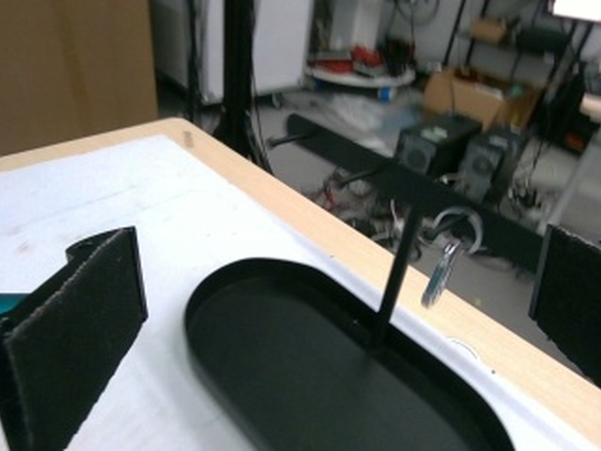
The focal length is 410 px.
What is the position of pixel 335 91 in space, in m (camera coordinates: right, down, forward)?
(0.259, -1.008, 3.065)

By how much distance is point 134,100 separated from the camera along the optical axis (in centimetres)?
202.6

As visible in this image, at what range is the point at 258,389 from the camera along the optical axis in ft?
1.10

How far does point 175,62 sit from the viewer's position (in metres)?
2.31

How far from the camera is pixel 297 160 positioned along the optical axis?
2161mm

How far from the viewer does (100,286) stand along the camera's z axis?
73 mm

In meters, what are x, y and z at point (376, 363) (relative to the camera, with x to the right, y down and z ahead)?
(0.068, 0.124, 0.367)

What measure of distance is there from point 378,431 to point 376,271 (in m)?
0.21

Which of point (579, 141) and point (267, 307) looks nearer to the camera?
point (267, 307)

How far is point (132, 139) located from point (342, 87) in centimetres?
270.9

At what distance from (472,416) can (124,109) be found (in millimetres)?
2106

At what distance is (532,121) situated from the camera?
2.45 m

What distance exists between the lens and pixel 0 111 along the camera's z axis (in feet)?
5.53

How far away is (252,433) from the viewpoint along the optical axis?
0.29 meters

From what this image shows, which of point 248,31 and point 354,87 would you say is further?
point 354,87

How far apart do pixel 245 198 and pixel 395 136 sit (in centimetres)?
214.7

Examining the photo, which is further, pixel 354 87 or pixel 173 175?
pixel 354 87

